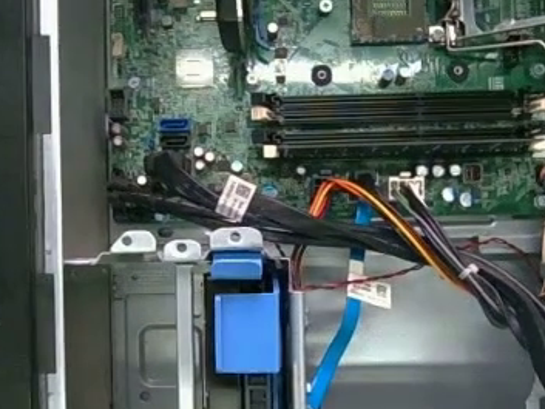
Between pixel (274, 238) and pixel (247, 348), the nearer to the camera turns out to be pixel (247, 348).
From the look of it, pixel (480, 51) is 35.2 cm from the camera.
Of pixel (269, 351) and pixel (147, 338), the more remote from the camera is pixel (147, 338).
